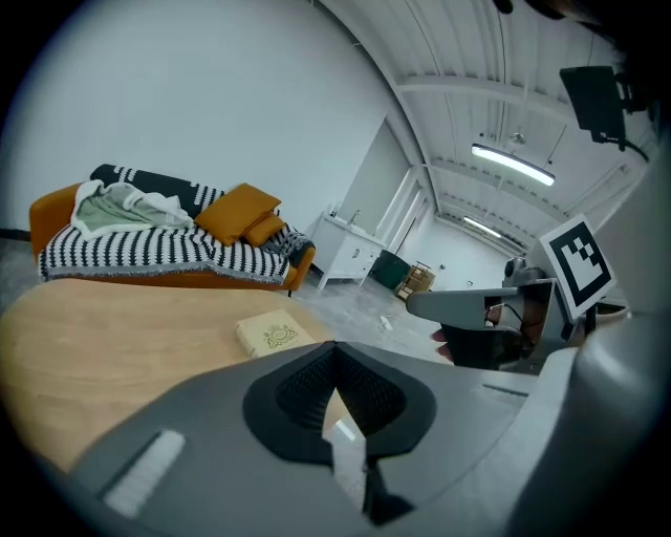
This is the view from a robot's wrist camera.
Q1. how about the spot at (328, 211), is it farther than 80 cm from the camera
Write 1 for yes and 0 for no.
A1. 1

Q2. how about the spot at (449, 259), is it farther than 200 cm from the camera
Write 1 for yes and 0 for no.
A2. 1

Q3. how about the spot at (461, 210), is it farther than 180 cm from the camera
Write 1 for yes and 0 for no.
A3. 1

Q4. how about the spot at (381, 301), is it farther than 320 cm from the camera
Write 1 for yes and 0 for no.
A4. 0

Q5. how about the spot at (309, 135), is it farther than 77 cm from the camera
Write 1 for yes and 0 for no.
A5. 1

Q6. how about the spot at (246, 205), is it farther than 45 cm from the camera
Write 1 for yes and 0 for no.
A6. 1

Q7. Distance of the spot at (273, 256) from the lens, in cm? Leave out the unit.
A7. 105

